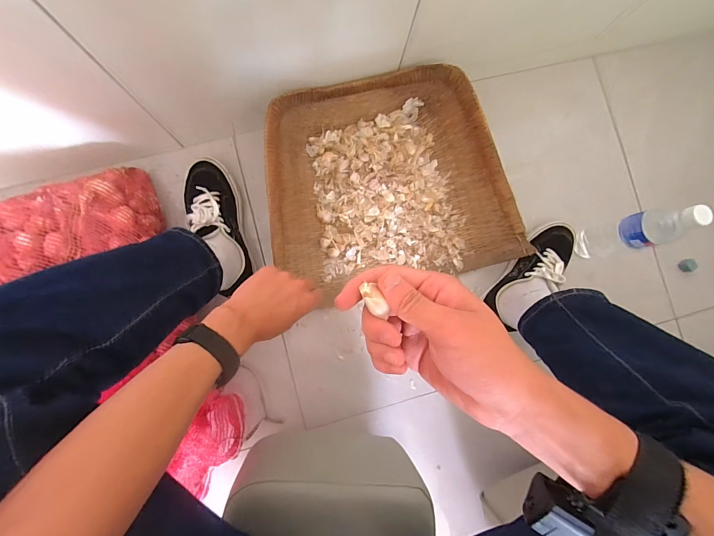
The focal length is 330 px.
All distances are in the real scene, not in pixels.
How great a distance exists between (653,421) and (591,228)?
0.494 metres

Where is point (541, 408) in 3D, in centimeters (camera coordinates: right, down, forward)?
(11.1, 8.5, 20.1)

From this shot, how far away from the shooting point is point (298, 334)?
0.648 m

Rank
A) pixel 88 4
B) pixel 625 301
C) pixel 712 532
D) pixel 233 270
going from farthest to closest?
pixel 625 301
pixel 233 270
pixel 88 4
pixel 712 532

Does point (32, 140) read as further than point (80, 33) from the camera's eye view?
Yes

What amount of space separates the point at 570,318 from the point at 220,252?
53.6 centimetres

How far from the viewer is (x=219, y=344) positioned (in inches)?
12.95

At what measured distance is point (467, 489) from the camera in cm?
61.8

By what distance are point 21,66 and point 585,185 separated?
969 mm

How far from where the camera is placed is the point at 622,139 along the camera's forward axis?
0.719 meters

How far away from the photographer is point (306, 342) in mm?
650

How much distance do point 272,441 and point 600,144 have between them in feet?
2.921

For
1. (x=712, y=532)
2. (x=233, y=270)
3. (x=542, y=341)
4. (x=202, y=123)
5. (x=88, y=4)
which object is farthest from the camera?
(x=202, y=123)

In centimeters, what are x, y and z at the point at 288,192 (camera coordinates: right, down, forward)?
(-12.1, -13.2, 58.4)

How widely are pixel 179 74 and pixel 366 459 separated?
25.64 inches

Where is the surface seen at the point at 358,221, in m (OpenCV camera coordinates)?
(0.003, -0.093, 0.662)

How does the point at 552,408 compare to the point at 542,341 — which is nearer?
the point at 552,408

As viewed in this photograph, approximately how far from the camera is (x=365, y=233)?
0.652m

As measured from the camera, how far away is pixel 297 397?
2.102 ft

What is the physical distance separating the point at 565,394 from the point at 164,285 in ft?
1.388

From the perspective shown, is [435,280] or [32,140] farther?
[32,140]

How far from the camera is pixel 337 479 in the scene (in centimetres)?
48.0

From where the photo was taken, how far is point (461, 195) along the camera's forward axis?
66.2cm
